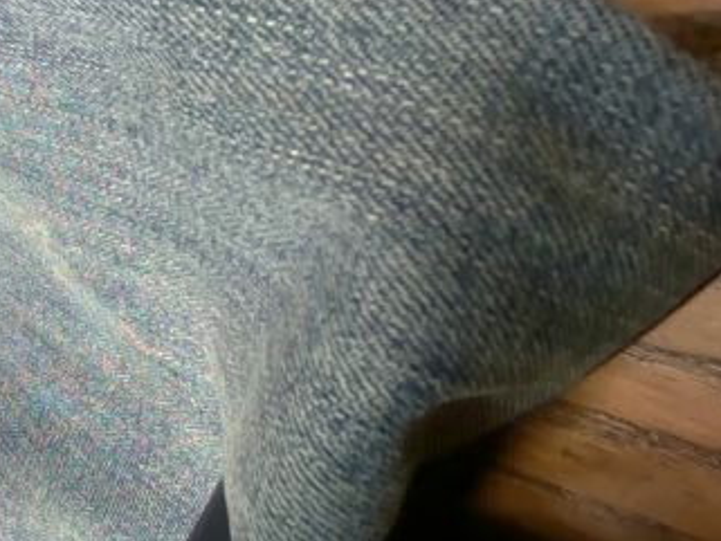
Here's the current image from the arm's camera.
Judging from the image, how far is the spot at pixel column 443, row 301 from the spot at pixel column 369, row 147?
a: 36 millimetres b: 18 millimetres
b
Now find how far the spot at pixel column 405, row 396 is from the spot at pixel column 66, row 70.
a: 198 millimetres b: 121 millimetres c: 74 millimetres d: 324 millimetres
c
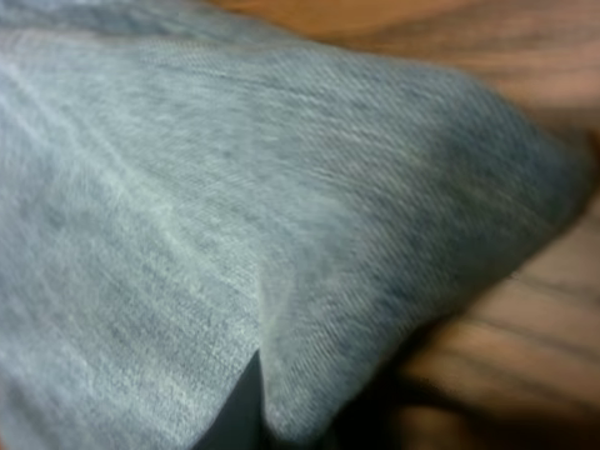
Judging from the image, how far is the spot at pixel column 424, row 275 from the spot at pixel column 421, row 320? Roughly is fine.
10 millimetres
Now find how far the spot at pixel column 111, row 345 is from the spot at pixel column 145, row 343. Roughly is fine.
25 millimetres
